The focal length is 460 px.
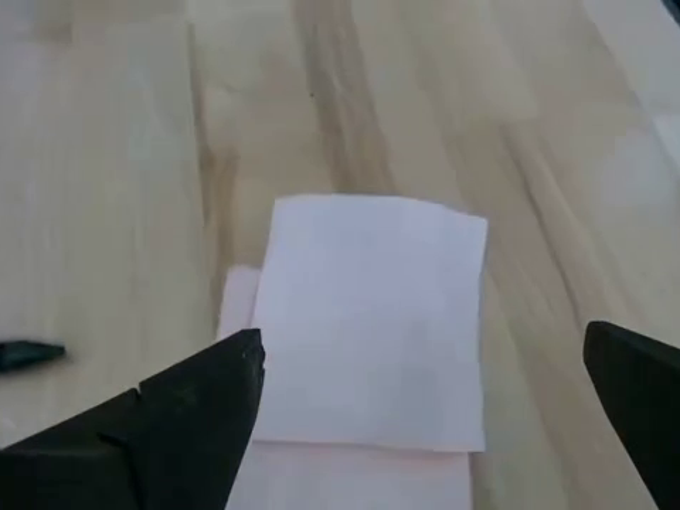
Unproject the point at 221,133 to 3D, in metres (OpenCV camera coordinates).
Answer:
(-0.045, -0.047, 0.182)

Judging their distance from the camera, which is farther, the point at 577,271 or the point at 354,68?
the point at 354,68

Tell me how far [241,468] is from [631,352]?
106 millimetres

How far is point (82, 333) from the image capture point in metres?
0.149

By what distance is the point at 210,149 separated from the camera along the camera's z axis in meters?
0.179

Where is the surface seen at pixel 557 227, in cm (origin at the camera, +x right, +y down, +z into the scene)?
(8.1, -1.0, 16.4)

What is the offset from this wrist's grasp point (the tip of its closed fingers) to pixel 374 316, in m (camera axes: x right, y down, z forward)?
(-0.008, 0.000, 0.042)

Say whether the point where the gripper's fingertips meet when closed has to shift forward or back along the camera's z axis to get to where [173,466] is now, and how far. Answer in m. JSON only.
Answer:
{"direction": "back", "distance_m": 0.037}

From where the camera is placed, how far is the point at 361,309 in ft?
0.497

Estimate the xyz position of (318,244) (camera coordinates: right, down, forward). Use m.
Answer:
(-0.007, -0.004, 0.162)

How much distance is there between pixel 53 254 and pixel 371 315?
108 mm

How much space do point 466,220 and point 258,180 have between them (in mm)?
78

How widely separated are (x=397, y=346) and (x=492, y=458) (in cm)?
4.3

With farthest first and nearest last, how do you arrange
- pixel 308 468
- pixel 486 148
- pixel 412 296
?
pixel 486 148
pixel 412 296
pixel 308 468

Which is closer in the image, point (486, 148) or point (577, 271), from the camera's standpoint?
point (577, 271)

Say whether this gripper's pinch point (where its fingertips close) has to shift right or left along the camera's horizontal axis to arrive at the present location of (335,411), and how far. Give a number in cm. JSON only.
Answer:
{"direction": "left", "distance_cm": 2.1}

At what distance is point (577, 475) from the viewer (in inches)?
5.09

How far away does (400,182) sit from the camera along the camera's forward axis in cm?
17.3

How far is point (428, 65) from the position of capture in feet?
0.650

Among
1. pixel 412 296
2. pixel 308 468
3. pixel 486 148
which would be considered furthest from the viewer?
pixel 486 148

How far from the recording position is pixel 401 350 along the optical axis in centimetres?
14.5

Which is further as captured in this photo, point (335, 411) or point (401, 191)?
point (401, 191)

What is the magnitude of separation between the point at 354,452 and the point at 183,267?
0.082m

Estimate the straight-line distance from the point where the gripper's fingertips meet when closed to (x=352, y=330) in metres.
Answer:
0.044

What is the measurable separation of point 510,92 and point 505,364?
11.8 centimetres

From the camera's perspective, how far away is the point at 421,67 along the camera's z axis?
198mm

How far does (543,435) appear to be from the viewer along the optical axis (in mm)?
134
